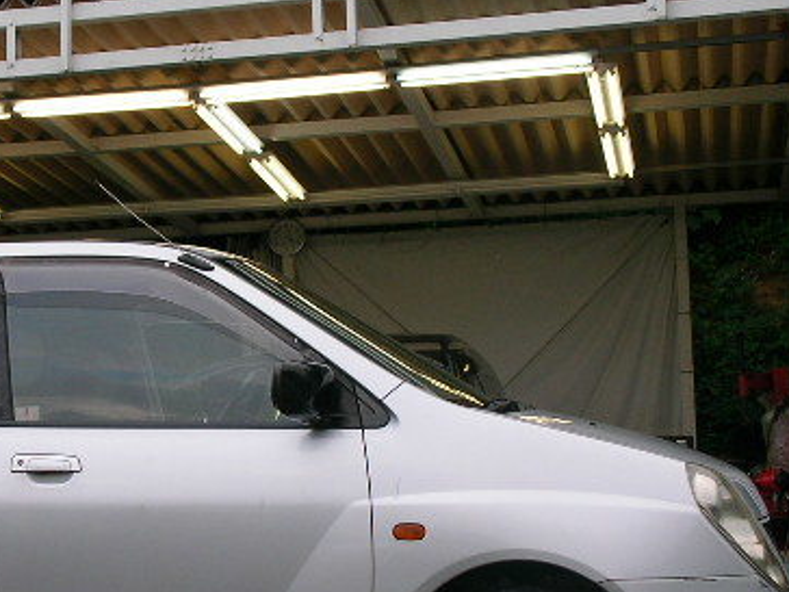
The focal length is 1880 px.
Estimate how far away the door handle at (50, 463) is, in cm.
526.7
